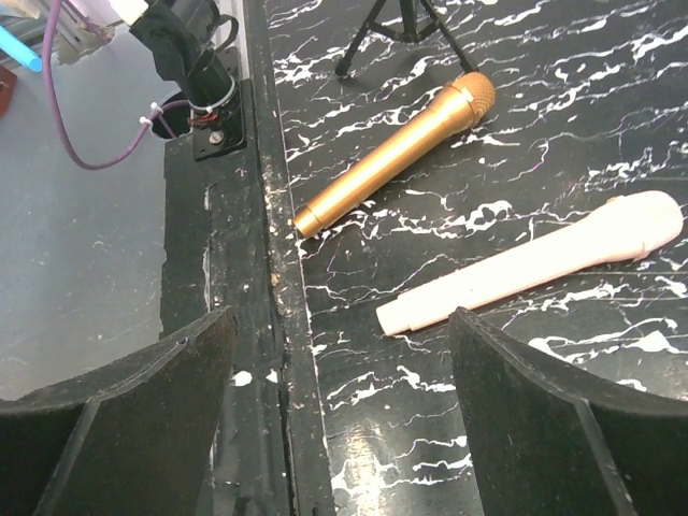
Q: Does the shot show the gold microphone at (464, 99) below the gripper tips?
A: No.
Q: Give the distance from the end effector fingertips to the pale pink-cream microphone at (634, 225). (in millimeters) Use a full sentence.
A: The distance separating the pale pink-cream microphone at (634, 225) from the fingertips is 264 mm.
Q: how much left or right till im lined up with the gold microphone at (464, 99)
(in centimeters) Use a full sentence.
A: Laterally, the gold microphone at (464, 99) lies away from the gripper tips by 11.5 cm right.
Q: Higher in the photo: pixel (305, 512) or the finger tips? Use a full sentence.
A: In the photo, the finger tips appear higher than pixel (305, 512).
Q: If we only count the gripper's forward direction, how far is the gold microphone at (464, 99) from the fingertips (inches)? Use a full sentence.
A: For the fingertips to be even with the gold microphone at (464, 99), the arm must advance 11.6 in.
